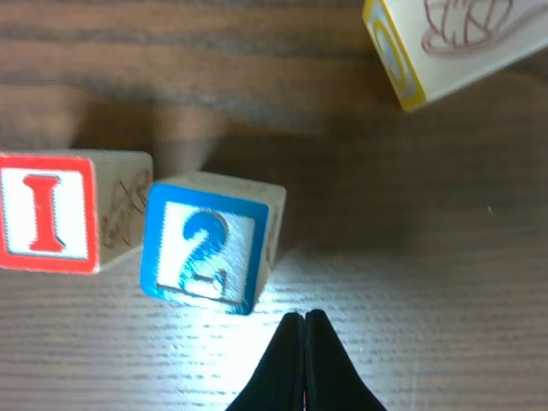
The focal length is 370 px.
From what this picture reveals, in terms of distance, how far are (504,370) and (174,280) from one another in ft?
0.351

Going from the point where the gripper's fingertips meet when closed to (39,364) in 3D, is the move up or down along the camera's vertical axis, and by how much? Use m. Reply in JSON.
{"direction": "down", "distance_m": 0.024}

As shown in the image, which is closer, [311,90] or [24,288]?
[311,90]

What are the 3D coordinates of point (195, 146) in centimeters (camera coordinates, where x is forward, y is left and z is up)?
(11.8, 2.4, 1.8)

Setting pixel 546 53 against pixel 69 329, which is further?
pixel 69 329

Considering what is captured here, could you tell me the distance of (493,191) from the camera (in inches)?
4.15

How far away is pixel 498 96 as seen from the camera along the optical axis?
101mm

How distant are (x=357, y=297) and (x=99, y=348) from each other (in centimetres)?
9.4

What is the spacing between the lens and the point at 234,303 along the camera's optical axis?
0.087 m

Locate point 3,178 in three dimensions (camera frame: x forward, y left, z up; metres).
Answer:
(0.096, 0.067, 0.007)

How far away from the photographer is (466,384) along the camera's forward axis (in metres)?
0.117

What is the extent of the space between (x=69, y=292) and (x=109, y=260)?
0.048 meters

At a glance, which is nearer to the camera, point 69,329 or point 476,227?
point 476,227

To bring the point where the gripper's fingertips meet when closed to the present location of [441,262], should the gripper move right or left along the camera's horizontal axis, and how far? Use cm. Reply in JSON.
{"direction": "right", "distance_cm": 4.6}

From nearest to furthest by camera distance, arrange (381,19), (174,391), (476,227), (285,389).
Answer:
(285,389) → (381,19) → (476,227) → (174,391)

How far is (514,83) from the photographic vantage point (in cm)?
10.0

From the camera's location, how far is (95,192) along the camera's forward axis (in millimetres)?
93

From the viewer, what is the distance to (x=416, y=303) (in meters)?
0.115

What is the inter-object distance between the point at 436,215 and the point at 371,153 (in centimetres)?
2.7

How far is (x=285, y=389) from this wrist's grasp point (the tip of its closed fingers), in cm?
3.3

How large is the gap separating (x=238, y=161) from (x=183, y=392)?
0.085m

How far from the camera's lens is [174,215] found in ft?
0.285

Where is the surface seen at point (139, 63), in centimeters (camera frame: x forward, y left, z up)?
(11.7, 4.1, 4.4)

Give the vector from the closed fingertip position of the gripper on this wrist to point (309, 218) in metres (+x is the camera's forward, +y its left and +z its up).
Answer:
(0.021, -0.005, 0.030)

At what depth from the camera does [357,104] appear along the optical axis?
0.353 ft

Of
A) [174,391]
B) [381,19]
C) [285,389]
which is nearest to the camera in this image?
[285,389]

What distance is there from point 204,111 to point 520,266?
0.354 ft
